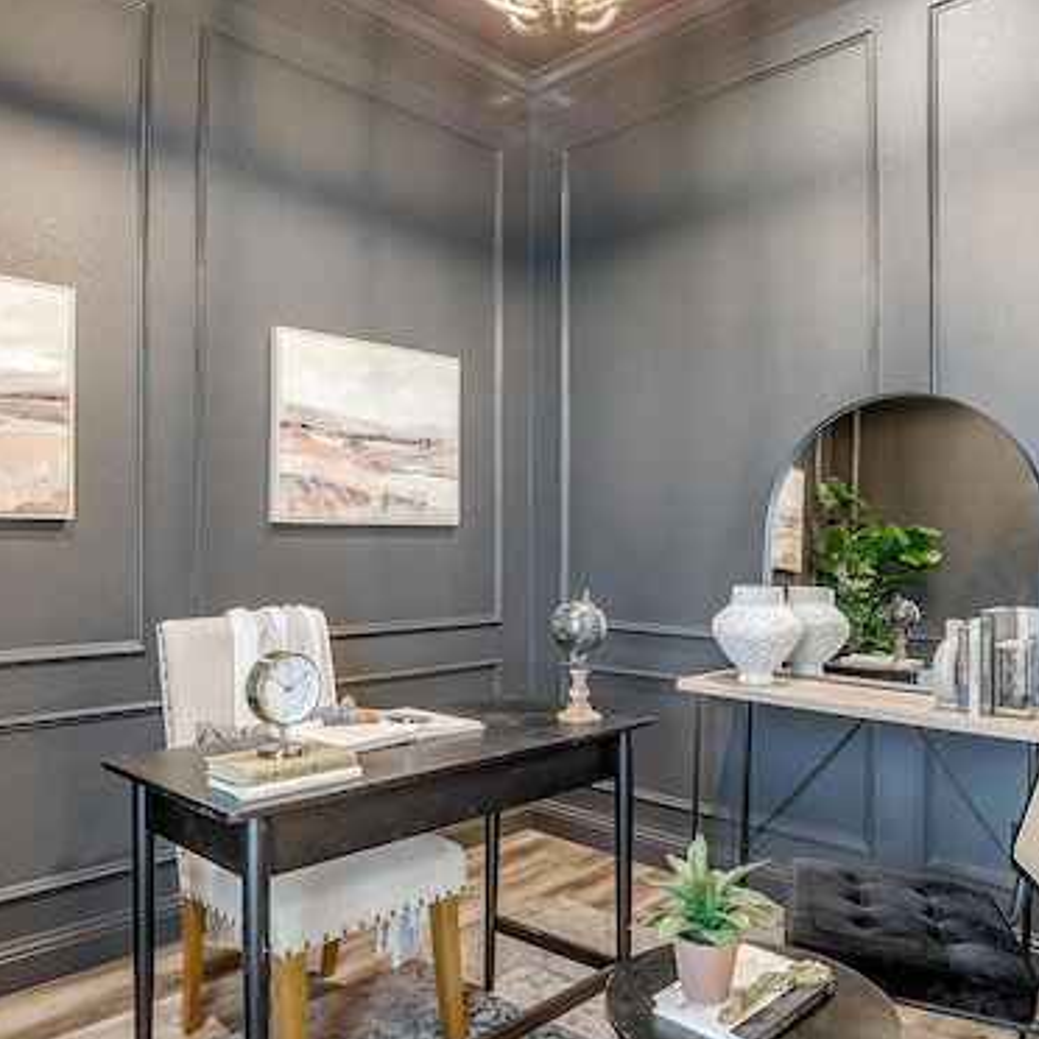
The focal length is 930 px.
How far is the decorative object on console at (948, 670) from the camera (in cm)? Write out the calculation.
Edges: (949, 619), (947, 709)
Real size: about 25.7 cm
Apparent size = sqrt((949 - 947)^2 + (709 - 619)^2) = 90 px
Distance = focal length * real size / apparent size = 930 * 25.7 / 90 = 265.6 cm
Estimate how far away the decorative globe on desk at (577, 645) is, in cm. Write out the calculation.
Edges: (584, 590), (584, 724)
Real size: about 34.8 cm
Apparent size = 724 - 590 = 134 px
Distance = focal length * real size / apparent size = 930 * 34.8 / 134 = 241.5 cm
